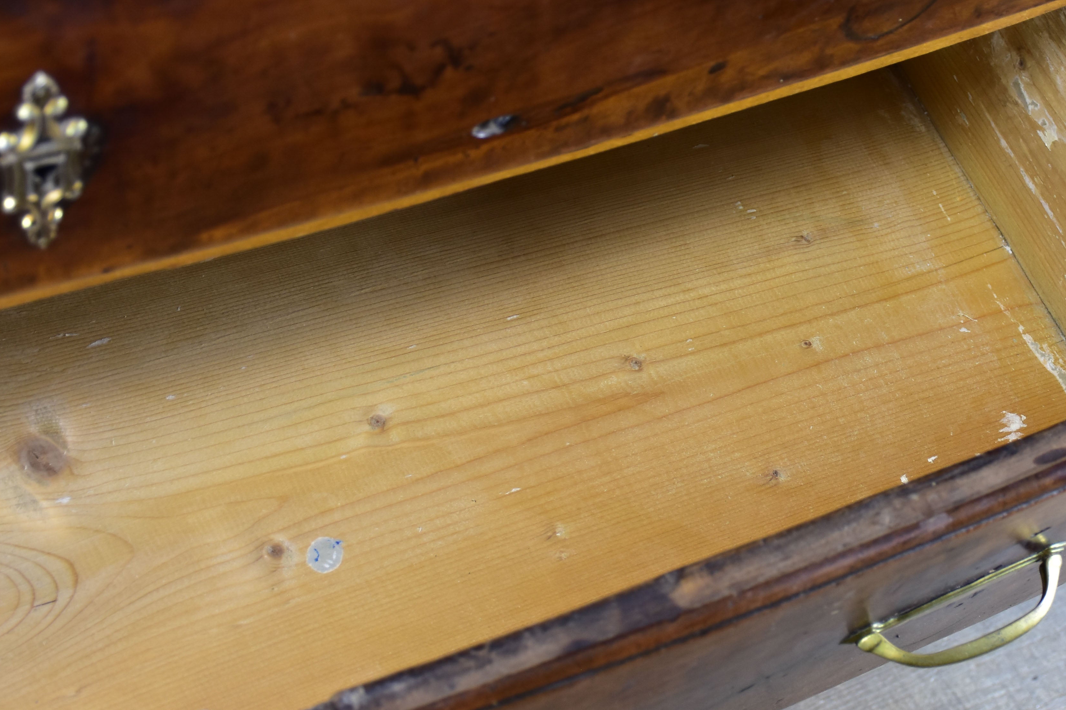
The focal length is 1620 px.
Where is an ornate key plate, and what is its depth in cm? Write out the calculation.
Location: (41, 159)
Edge pixels: (34, 244), (48, 76)
Apparent size = √((48 - 34)² + (244 - 76)²) = 169 px
Real size ≈ 6.1 cm
Distance = focal length × real size / apparent size = 1620 × 6.1 / 169 = 58.5 cm
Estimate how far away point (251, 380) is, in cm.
86.5
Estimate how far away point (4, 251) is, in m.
0.615
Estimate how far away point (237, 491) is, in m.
0.835
